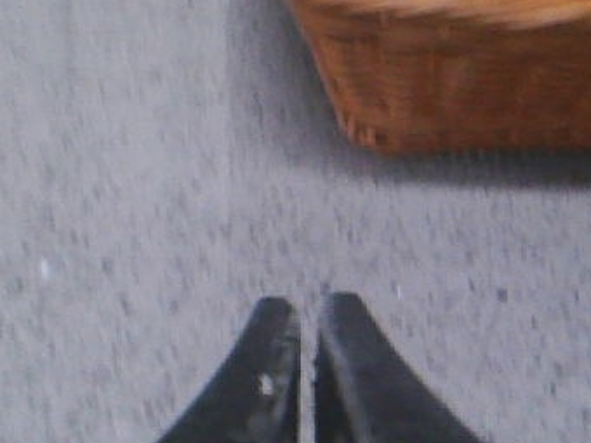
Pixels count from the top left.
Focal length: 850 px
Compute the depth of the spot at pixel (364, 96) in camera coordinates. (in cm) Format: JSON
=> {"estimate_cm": 24.8}
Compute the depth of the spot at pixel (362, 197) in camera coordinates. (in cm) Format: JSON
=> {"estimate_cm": 25.0}
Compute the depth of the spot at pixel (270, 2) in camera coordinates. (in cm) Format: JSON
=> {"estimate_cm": 36.5}
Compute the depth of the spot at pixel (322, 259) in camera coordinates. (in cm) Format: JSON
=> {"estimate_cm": 22.5}
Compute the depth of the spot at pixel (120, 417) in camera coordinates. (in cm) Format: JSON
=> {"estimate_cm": 17.9}
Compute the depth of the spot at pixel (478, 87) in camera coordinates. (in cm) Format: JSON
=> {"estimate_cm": 23.8}
